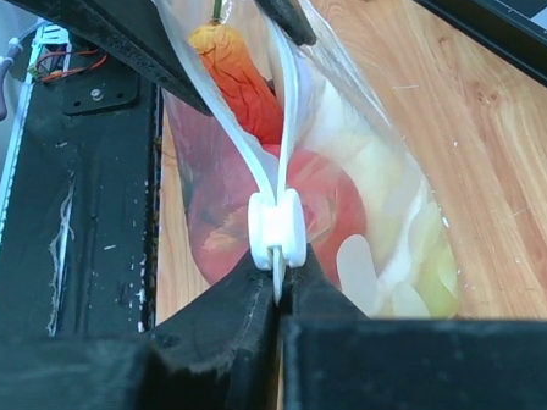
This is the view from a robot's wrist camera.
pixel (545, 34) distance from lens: 39.2 cm.
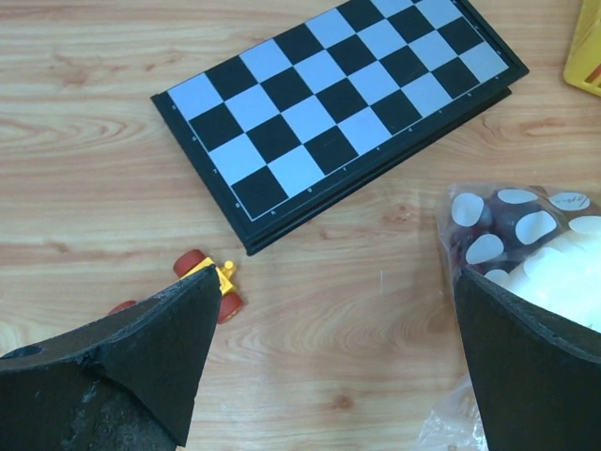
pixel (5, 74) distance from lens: 41.6 cm.
